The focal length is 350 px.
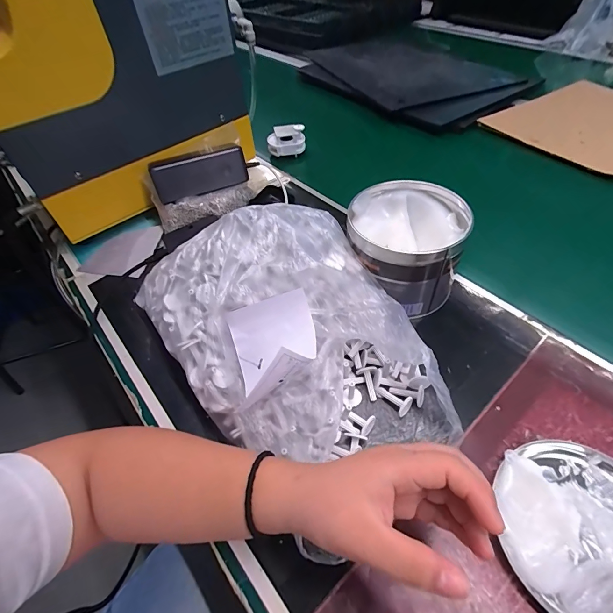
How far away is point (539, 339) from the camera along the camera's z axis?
379 millimetres

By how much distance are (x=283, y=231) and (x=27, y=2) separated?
39.4 cm

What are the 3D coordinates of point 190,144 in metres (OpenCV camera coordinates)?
(-0.174, -0.244, 0.529)

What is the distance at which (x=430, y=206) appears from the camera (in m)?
0.408

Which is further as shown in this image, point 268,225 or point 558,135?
point 558,135

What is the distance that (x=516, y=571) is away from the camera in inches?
9.73

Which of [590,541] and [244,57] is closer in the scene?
[590,541]

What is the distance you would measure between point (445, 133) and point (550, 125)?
207 millimetres

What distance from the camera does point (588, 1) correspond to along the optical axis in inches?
37.85

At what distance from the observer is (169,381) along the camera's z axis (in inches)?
14.76

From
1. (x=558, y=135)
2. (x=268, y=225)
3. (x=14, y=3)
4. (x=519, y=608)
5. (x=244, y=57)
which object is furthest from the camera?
(x=558, y=135)

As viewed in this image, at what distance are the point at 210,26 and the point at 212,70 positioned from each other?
52 mm

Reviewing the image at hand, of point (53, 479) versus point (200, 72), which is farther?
point (200, 72)

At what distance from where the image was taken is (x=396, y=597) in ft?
0.824

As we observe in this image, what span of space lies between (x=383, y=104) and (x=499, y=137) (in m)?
0.236

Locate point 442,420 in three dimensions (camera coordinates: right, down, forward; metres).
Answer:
(0.125, 0.104, 0.323)

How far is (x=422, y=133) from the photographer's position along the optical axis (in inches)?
28.19

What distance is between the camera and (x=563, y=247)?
26.35 inches

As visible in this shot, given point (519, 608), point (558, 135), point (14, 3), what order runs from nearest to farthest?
point (519, 608)
point (14, 3)
point (558, 135)

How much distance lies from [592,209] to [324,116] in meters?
0.511

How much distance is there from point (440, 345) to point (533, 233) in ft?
1.470

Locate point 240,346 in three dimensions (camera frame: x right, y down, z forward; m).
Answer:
(-0.059, 0.036, 0.315)

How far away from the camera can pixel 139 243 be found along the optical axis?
1.709 feet
